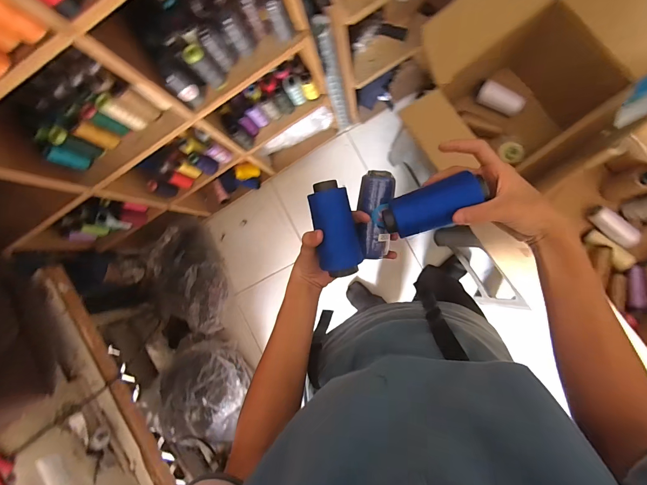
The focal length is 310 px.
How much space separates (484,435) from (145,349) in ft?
4.797

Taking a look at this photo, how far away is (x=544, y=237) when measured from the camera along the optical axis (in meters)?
0.345

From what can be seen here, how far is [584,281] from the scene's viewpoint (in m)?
0.322

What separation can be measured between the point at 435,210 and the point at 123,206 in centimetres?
102.9

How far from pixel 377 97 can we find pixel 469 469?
4.234 ft

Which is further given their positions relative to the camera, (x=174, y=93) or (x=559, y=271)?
(x=174, y=93)

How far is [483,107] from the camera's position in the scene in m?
0.797

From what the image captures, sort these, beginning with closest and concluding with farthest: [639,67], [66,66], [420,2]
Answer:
1. [639,67]
2. [66,66]
3. [420,2]

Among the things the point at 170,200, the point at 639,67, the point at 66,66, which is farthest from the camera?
the point at 170,200

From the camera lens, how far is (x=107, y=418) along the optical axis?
719 millimetres

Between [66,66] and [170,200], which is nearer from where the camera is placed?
[66,66]

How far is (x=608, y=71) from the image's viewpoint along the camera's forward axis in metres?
0.609

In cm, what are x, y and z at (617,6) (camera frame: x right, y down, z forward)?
(54.2, -43.6, 58.0)

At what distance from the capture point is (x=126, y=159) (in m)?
0.808

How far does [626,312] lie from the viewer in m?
0.751

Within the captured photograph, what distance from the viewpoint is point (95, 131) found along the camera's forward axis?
0.737 metres

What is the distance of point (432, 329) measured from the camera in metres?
0.415

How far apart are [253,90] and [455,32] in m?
0.585

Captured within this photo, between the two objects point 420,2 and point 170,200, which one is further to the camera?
point 170,200

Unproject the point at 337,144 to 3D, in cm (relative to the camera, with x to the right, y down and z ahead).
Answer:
(6.0, -42.8, 137.4)

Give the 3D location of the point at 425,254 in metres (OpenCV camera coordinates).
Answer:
(0.417, 0.050, 1.288)

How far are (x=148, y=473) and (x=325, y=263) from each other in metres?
0.732

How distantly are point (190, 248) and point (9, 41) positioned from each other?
92.7 cm
